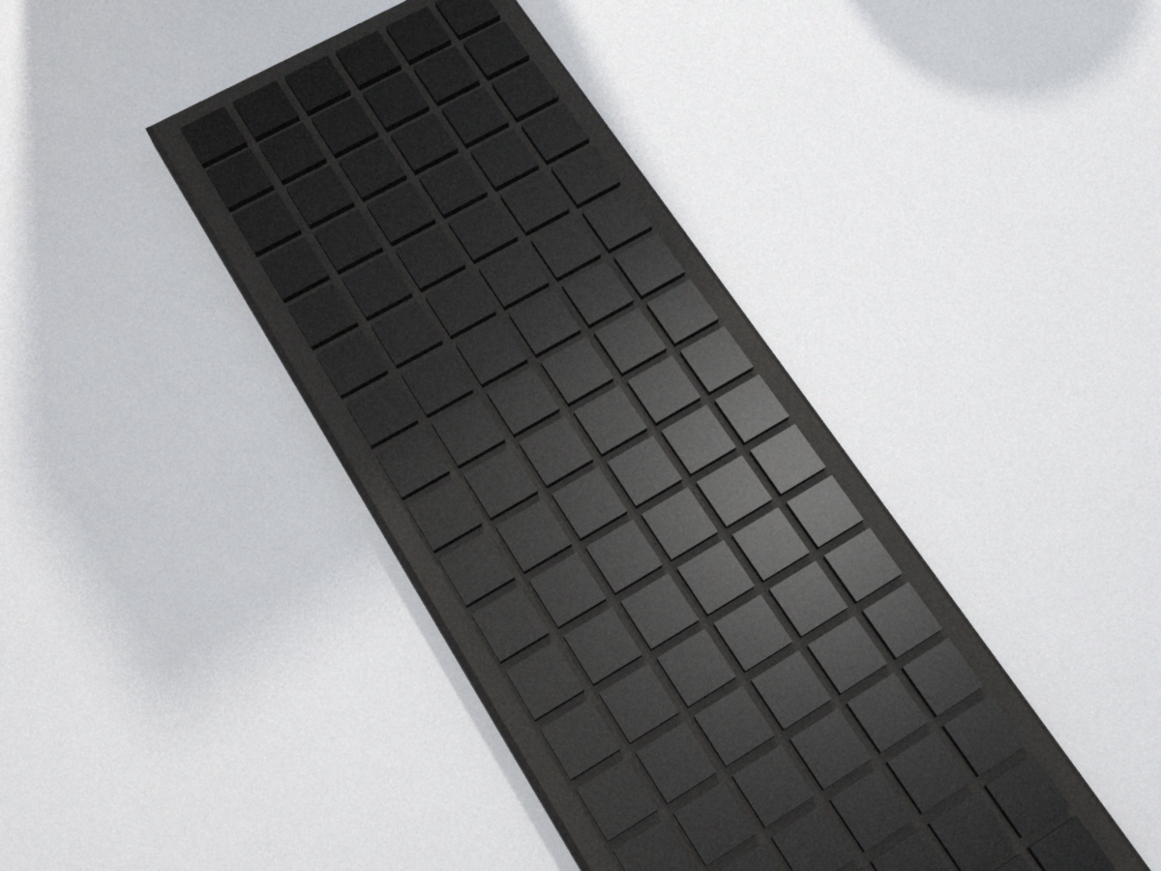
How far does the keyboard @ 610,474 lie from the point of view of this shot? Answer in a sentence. From the viewpoint of this photo, the keyboard @ 610,474 is 42.9cm away.
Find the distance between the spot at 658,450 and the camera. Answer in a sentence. The distance from the camera to the spot at 658,450 is 42.9cm.
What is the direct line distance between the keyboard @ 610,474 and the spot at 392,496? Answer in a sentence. The estimated distance from the spot at 392,496 to the keyboard @ 610,474 is 6.5cm.
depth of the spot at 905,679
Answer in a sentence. The camera is separated from the spot at 905,679 by 40.6cm.
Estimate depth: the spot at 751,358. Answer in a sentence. The camera depth at the spot at 751,358 is 44.3cm.
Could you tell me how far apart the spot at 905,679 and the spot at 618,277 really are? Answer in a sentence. Between the spot at 905,679 and the spot at 618,277, the distance is 14.9cm.
